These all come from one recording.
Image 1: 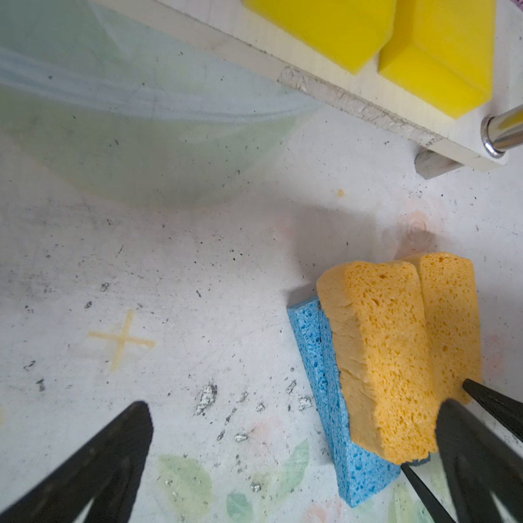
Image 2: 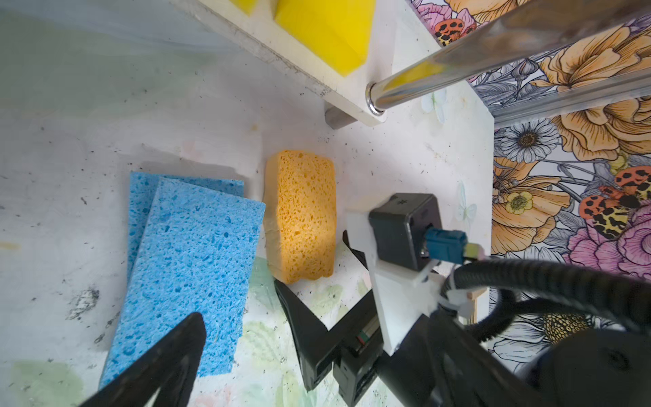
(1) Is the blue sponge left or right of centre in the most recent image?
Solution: left
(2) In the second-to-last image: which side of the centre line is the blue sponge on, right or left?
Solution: right
